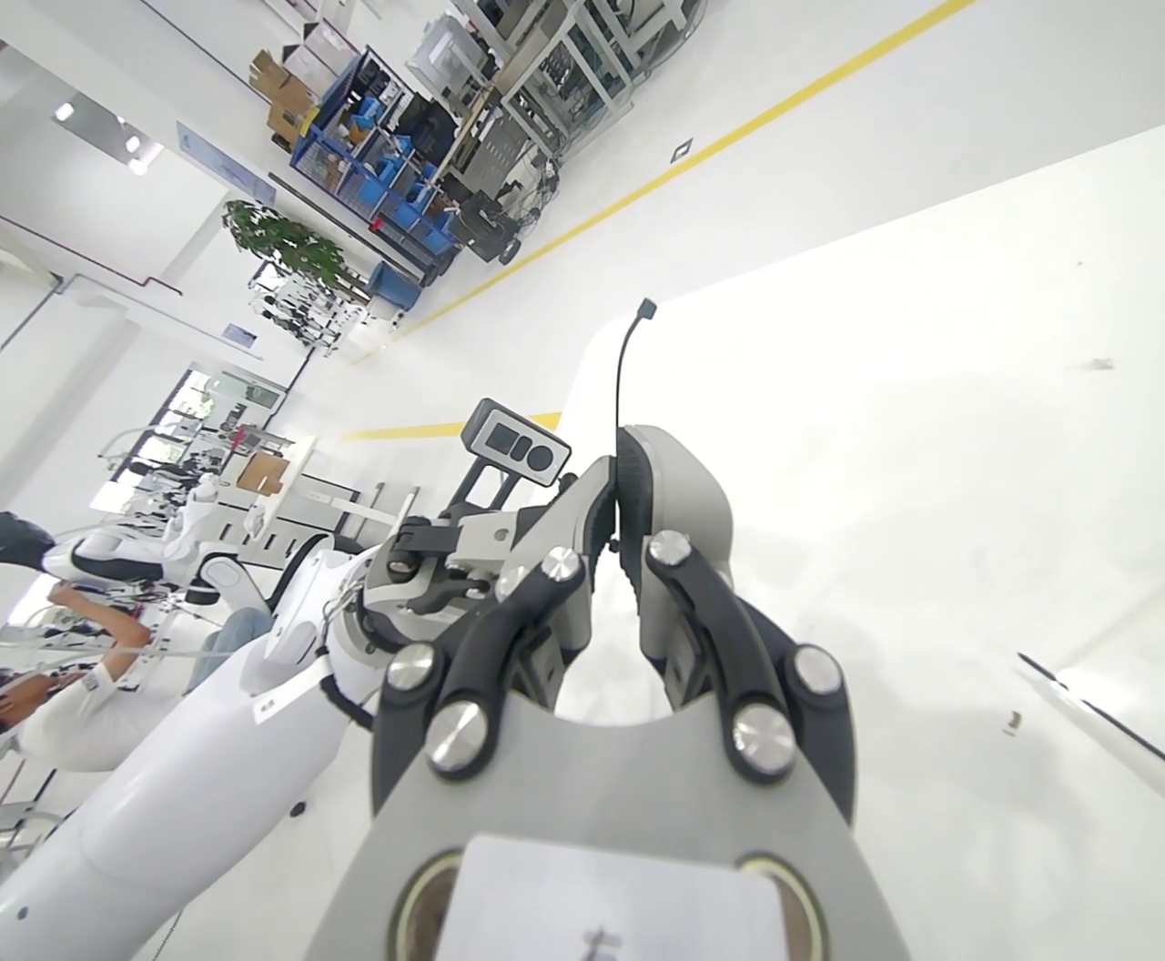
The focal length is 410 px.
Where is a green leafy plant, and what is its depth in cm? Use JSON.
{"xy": [260, 231], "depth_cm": 435.4}
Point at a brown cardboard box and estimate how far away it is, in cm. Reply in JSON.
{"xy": [260, 475], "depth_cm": 236.0}
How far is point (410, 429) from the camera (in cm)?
332.2
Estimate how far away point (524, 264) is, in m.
3.269
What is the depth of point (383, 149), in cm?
406.1
